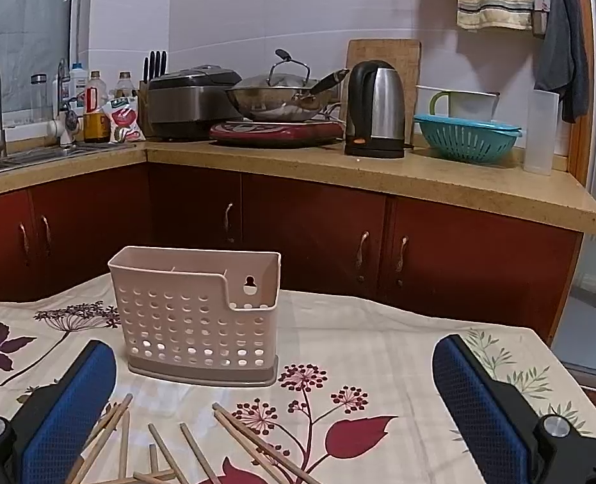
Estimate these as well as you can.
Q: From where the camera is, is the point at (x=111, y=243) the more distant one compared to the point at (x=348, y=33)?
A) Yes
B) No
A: B) No
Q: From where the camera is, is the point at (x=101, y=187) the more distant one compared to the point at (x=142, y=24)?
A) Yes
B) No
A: B) No
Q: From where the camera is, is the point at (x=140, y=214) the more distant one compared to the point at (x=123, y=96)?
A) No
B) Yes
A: A) No
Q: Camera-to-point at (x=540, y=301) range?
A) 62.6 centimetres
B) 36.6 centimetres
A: A) 62.6 centimetres
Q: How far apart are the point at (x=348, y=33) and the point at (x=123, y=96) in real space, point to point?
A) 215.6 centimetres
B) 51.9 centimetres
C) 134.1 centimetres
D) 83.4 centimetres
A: D) 83.4 centimetres
